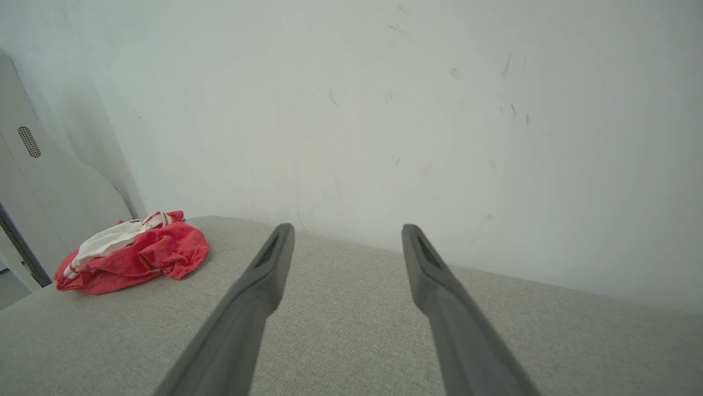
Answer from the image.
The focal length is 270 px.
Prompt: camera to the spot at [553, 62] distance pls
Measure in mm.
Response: approx. 313 mm

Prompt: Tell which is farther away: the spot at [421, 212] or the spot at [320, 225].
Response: the spot at [320, 225]

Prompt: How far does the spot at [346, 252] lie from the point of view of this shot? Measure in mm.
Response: approx. 425 mm

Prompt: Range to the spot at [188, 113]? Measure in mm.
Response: approx. 651 mm

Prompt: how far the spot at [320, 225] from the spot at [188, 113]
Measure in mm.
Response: approx. 424 mm

